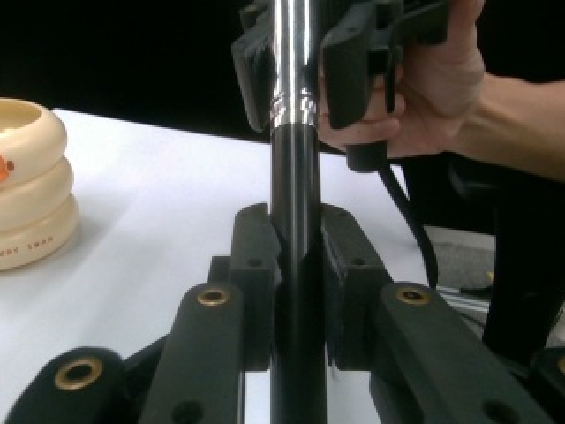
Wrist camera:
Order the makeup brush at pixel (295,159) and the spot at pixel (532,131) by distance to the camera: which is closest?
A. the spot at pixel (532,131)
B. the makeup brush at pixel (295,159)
B. the makeup brush at pixel (295,159)
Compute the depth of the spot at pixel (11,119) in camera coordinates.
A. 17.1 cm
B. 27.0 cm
B. 27.0 cm
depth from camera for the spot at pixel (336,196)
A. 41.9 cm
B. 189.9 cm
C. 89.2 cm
A. 41.9 cm
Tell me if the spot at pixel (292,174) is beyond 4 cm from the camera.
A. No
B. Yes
B. Yes
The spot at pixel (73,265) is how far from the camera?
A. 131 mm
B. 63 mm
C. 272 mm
C. 272 mm
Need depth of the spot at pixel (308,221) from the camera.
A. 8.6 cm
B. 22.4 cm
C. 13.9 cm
A. 8.6 cm
